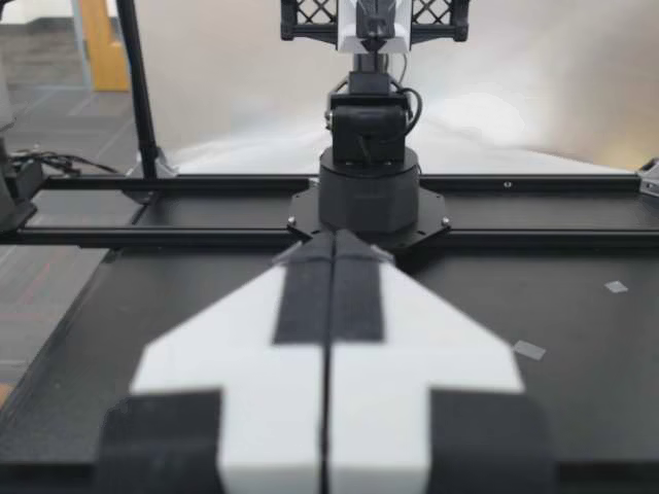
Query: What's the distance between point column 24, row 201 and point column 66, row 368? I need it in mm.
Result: Around 409 millimetres
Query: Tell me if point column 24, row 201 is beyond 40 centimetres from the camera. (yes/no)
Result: Yes
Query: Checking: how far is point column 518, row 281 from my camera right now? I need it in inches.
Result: Around 29.3 inches
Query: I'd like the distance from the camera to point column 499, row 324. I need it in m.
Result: Around 0.670 metres
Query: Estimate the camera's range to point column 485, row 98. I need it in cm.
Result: Around 101.1 centimetres
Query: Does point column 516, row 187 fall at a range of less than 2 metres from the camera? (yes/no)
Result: Yes
